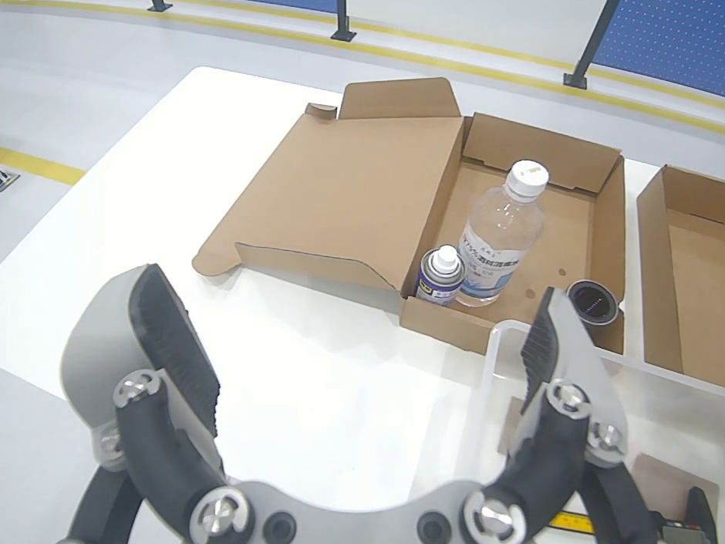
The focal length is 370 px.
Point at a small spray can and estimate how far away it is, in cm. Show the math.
Location: (440, 279)
Edges: (420, 267), (462, 280)
Span in pixels = √((462 - 420)² + (280 - 267)²) = 44 px
Real span ≈ 4.1 cm
Depth = focal length × real span / span in pixels = 370 × 4.1 / 44 = 34.5 cm
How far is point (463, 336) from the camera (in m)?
0.385
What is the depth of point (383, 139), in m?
0.534
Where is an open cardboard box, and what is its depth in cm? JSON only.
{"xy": [333, 184], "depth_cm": 49.6}
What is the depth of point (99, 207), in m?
0.518
